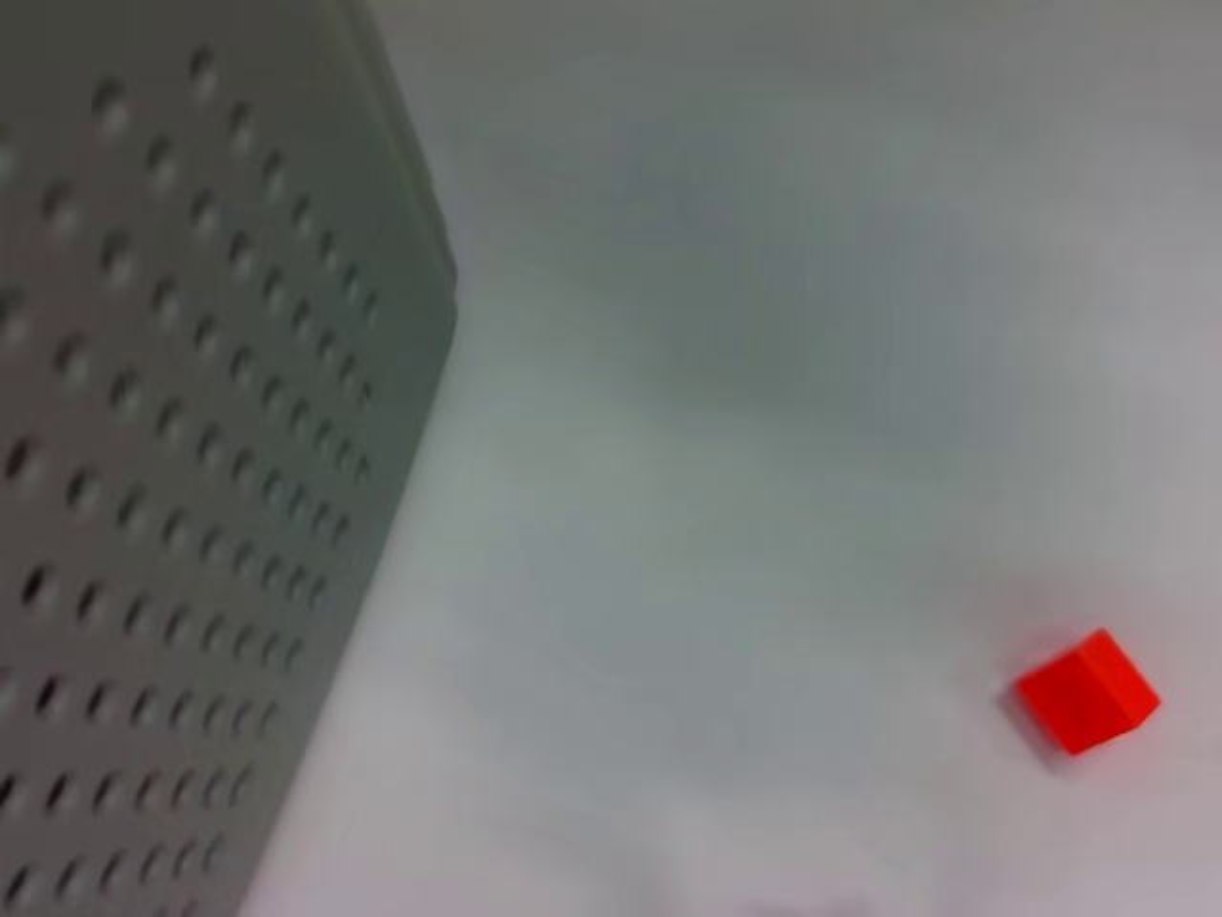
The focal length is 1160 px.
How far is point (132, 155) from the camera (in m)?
0.10
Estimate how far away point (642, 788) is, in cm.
20.6
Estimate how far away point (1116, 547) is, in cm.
21.0
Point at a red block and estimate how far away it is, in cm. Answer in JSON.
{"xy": [1089, 696], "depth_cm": 19.2}
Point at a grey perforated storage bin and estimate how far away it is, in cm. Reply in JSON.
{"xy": [226, 268], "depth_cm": 12.7}
